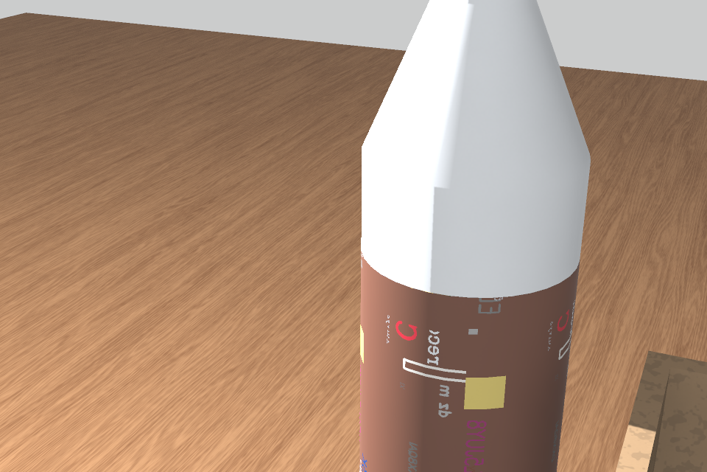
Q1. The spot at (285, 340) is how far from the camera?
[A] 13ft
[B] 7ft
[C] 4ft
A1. B

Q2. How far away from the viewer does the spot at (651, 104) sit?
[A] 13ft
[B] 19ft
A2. A

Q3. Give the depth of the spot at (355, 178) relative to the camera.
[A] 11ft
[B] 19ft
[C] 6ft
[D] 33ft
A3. A

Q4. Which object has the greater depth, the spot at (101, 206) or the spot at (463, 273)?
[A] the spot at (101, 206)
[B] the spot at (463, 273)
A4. A

